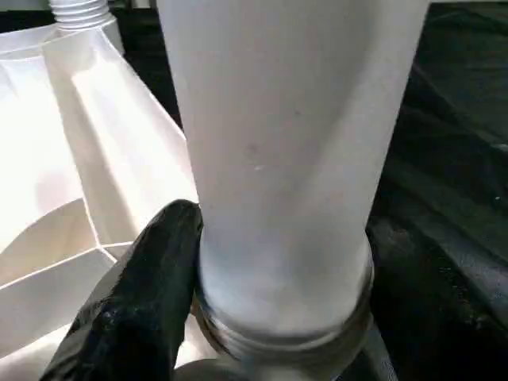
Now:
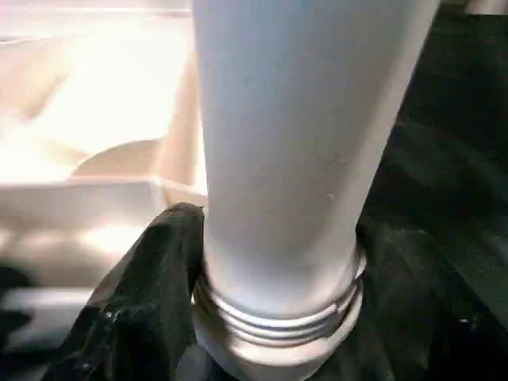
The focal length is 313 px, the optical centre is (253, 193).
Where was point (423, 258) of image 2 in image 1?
on the gripper
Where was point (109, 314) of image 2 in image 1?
on the gripper
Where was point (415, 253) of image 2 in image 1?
on the gripper
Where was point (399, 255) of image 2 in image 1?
on the gripper
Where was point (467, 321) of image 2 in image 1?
on the gripper
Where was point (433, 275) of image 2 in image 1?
on the gripper
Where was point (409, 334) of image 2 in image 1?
on the gripper
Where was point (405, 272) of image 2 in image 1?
on the gripper
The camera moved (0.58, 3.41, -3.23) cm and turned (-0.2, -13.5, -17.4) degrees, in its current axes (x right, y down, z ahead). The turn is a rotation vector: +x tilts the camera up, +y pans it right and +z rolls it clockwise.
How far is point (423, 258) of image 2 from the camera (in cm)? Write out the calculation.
In image 1: it moves with the camera, so can't triangulate
Estimated depth ≈ 6.5 cm
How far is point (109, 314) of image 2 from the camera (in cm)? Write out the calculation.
In image 1: it moves with the camera, so can't triangulate
Estimated depth ≈ 5.2 cm
